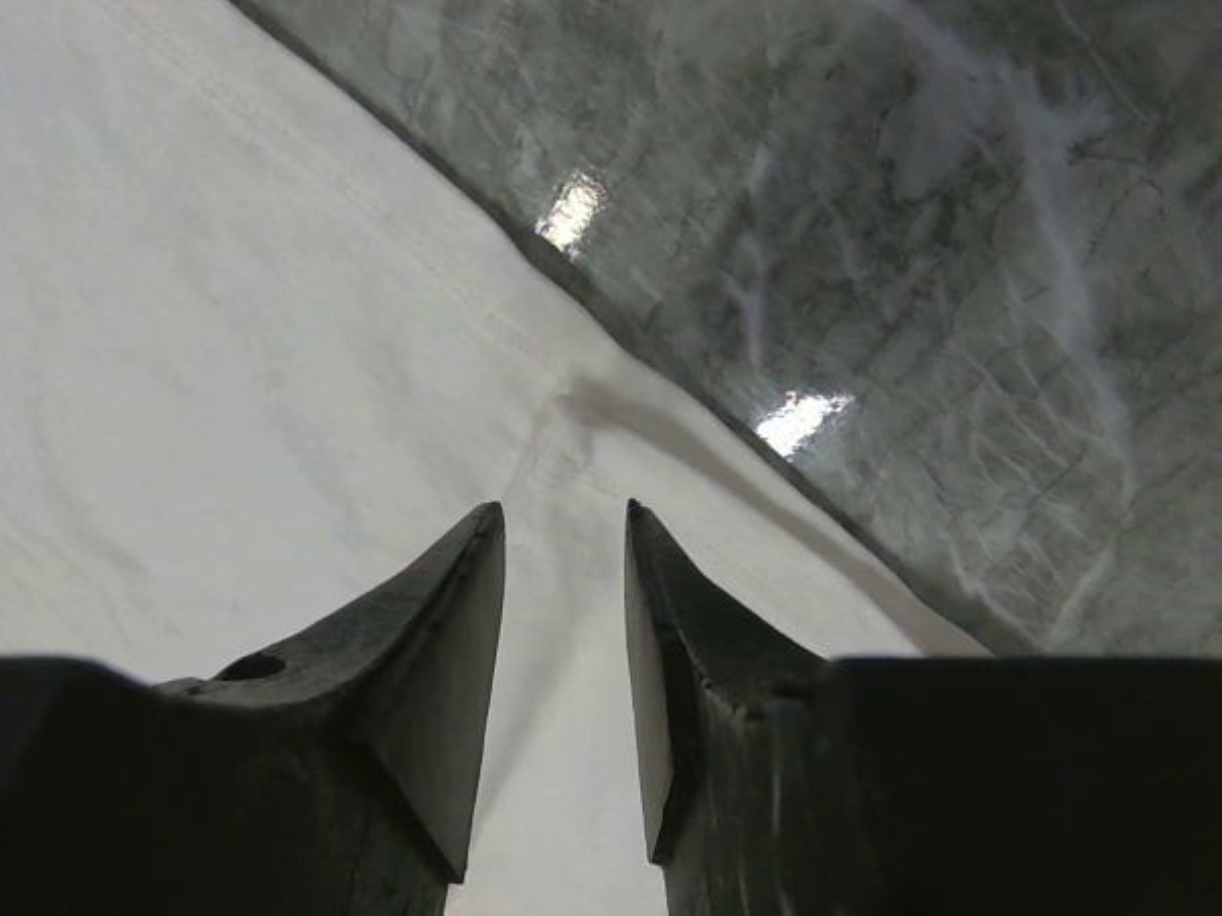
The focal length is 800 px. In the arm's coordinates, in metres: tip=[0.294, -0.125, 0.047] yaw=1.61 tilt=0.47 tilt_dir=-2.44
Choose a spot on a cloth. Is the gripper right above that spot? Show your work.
Cloth: pixel (238, 353)
Spot straight below the gripper: (616, 432)
Error right in the image ≈ -0.098 m
Error up in the image ≈ 0.008 m
Image right, in the arm's axes = (cos(yaw), sin(yaw)) = (cos(1.61), sin(1.61)) = (-0.039, 0.999)
Image up, in the arm's axes = (-sin(yaw), cos(yaw)) = (-0.999, -0.039)
Move = error right × image right + error up × image up = -0.098 × (-0.039, 0.999) + 0.008 × (-0.999, -0.039) = (-0.004, -0.098) m
Target = tip + move = (0.294, -0.125) + (-0.004, -0.098) = (0.290, -0.223) m
Length of the move = √((-0.004)² + (-0.098)²) = 0.098 m
Lined up (within 0.02 m)? 0.098 ≥ 0.02, so no
